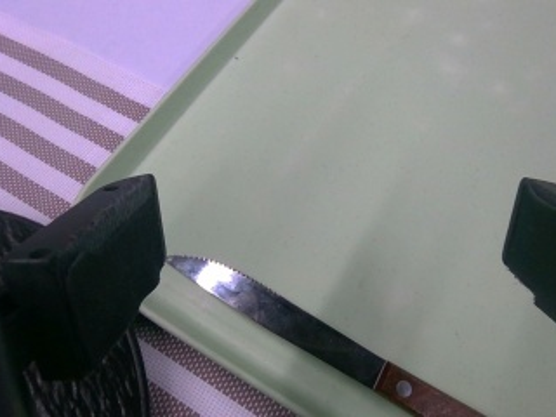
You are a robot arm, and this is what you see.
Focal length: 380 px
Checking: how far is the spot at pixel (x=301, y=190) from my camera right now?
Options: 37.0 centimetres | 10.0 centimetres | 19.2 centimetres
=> 19.2 centimetres
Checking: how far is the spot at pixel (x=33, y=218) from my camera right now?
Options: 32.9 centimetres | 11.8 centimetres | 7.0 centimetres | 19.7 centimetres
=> 19.7 centimetres
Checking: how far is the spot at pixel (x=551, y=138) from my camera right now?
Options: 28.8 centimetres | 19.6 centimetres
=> 19.6 centimetres
